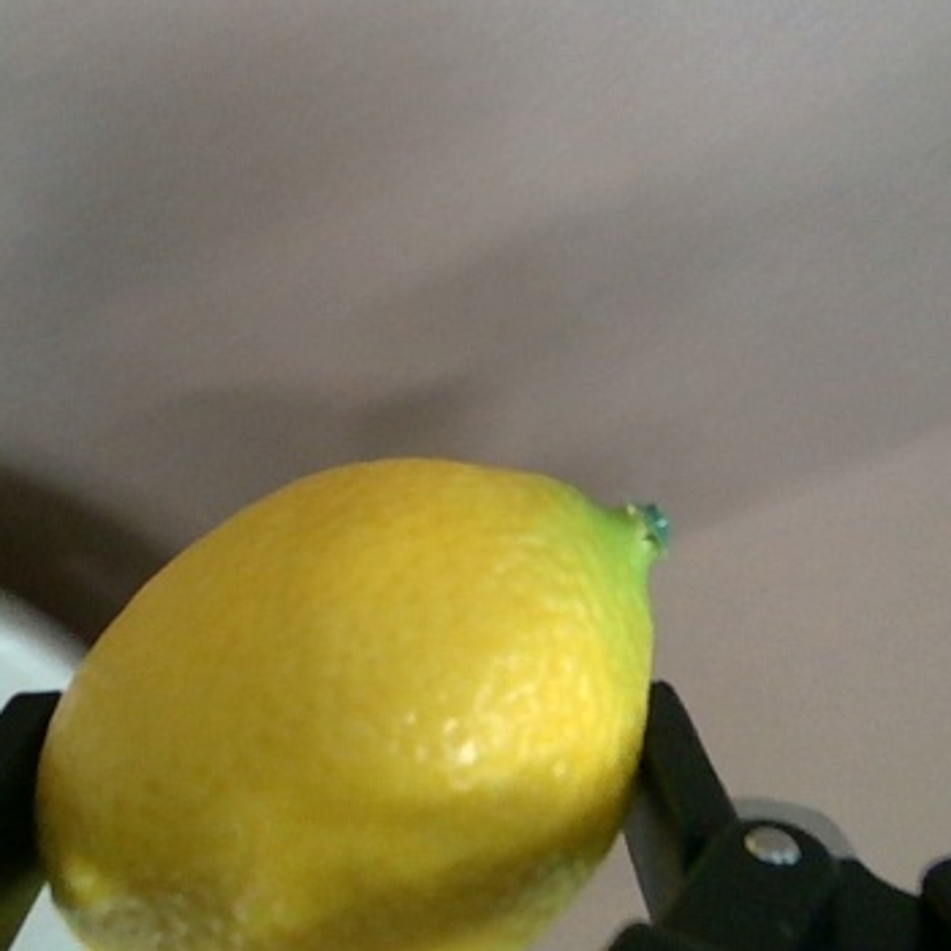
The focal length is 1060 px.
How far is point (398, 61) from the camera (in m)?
0.19
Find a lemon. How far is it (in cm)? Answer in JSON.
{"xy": [343, 745], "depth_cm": 11.2}
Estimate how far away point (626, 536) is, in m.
0.14
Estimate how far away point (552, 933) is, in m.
0.27
